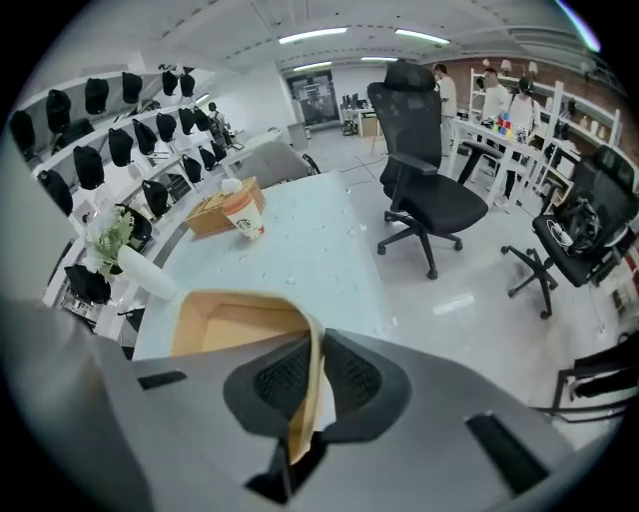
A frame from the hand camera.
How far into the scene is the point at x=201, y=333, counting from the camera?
13.6 centimetres

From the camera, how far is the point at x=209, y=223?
46.2 centimetres

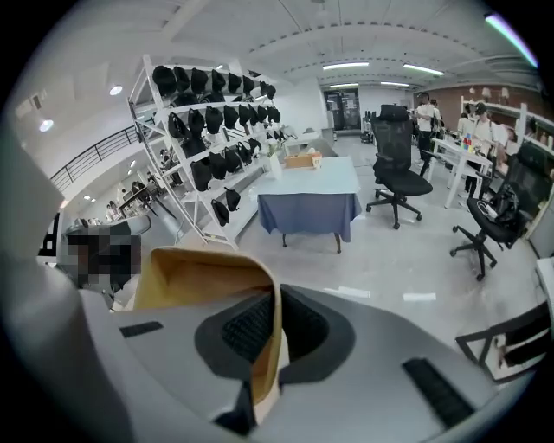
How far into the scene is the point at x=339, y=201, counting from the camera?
72.6 centimetres

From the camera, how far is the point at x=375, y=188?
176.0 centimetres

